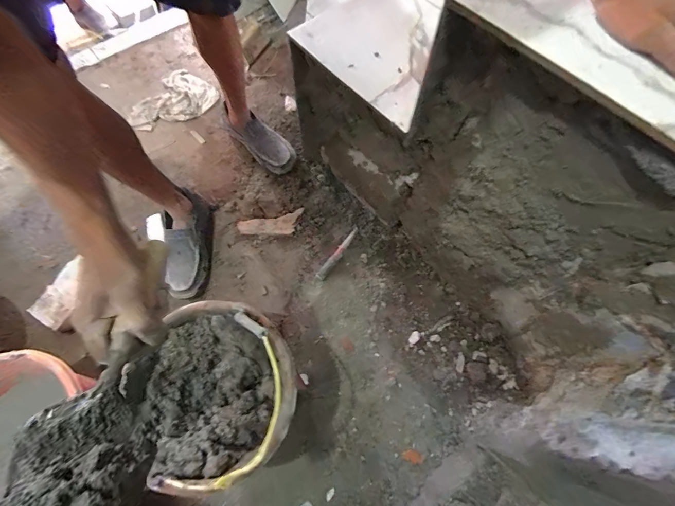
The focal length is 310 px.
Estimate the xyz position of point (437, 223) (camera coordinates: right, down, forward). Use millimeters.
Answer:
(193, -56, 606)

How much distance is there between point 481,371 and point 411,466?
0.781 feet

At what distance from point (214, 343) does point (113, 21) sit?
5.016 feet

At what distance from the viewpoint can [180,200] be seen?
0.708 metres

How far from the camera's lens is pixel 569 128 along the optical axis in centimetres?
31.7

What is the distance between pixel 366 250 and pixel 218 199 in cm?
41.8

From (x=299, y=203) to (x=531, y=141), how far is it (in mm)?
574

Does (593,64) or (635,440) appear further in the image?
(635,440)

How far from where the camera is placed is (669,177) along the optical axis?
265 millimetres

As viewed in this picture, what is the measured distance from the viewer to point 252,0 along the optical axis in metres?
1.041

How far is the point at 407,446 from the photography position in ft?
2.017

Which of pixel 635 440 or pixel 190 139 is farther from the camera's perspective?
pixel 190 139

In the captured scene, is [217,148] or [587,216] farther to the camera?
[217,148]

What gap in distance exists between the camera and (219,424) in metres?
0.498

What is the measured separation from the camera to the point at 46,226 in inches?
32.00

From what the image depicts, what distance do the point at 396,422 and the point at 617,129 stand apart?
58.8 cm

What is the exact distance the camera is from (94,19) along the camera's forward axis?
1271 millimetres

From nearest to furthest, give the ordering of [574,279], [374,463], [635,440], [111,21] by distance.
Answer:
1. [635,440]
2. [574,279]
3. [374,463]
4. [111,21]

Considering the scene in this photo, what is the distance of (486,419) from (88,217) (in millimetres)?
698

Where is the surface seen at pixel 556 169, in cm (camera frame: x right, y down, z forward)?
(25.2, -9.6, 36.0)

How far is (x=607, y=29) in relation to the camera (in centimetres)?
28.5

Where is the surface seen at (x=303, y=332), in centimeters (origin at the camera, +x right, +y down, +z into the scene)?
(-7.7, 18.2, 71.1)

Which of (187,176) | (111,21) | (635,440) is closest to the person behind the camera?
(635,440)
